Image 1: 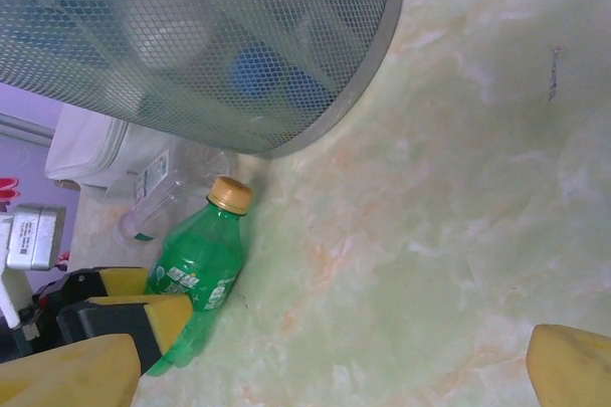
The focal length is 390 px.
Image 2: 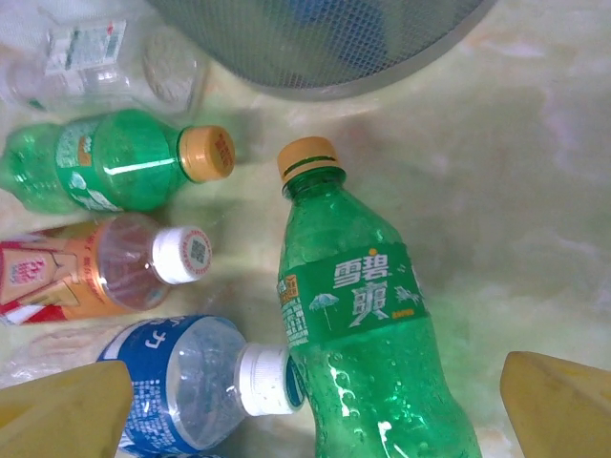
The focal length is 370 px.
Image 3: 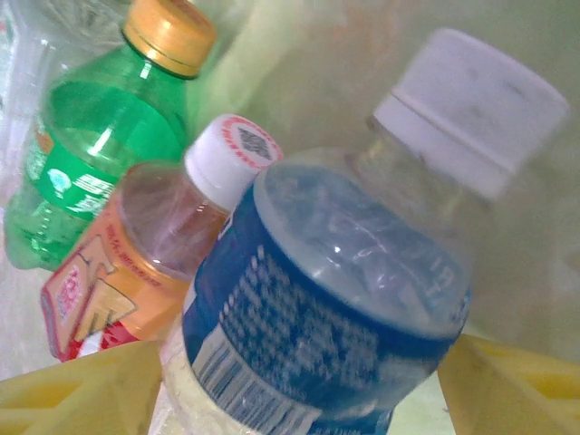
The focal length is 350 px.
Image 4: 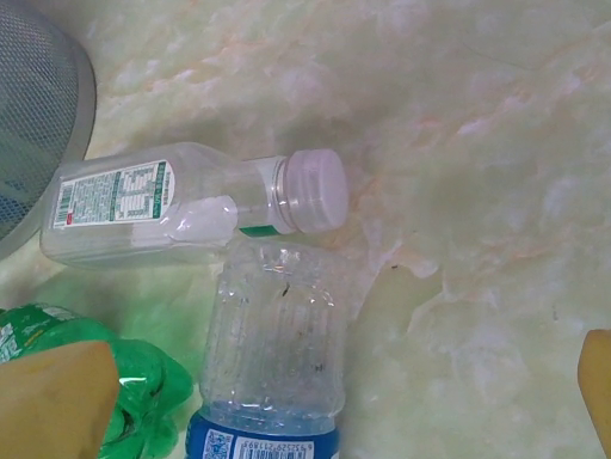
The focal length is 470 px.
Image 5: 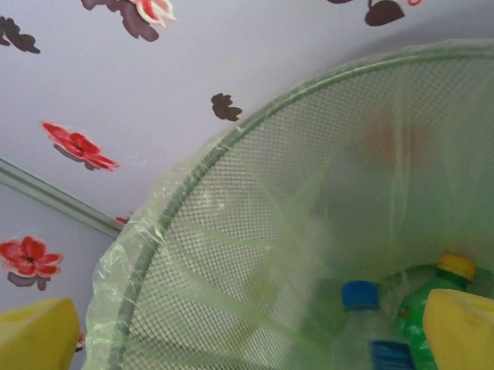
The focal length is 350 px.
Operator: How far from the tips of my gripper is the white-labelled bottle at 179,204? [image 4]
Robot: ~15.3 cm.
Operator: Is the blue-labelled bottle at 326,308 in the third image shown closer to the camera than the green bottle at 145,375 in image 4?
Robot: Yes.
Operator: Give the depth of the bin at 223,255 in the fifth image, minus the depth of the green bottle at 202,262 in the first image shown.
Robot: -3.9 cm.
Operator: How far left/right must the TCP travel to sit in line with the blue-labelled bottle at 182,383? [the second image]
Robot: 5.7 cm to the left.
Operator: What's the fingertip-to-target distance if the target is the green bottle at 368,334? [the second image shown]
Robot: ~4.3 cm.
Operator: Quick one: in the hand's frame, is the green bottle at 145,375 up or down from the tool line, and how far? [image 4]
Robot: 10.3 cm down.
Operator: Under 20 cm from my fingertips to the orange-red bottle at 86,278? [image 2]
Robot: Yes.
